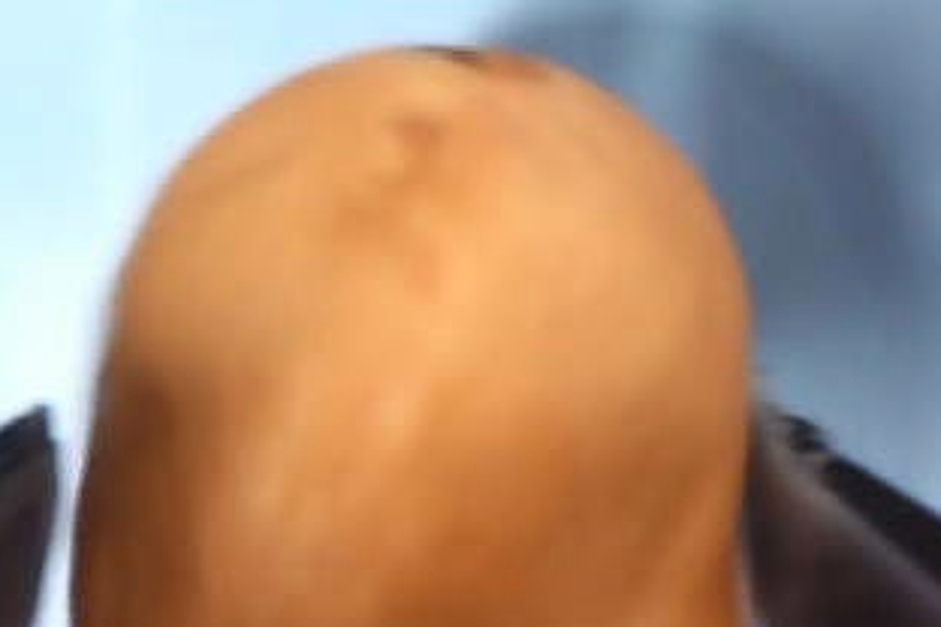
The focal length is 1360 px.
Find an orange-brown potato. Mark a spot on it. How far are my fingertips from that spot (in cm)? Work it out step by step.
Where the fingertips would meet: pixel (402, 442), depth: about 13.4 cm
Orange-brown potato: pixel (411, 498), depth: about 8.8 cm
Forward = object depth - fingertip depth = 8.8 - 13.4 = -4.6 cm
Right of the fingertips: about 0.1 cm
Down from the fingertips: about -0.5 cm
Straight-line distance = sqrt(forward^2 + right^2 + down^2) = sqrt((-4.6)^2 + 0.1^2 + (-0.5)^2) = 4.6 cm
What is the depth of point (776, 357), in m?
0.148
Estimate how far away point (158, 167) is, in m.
0.158
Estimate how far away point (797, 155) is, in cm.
14.7
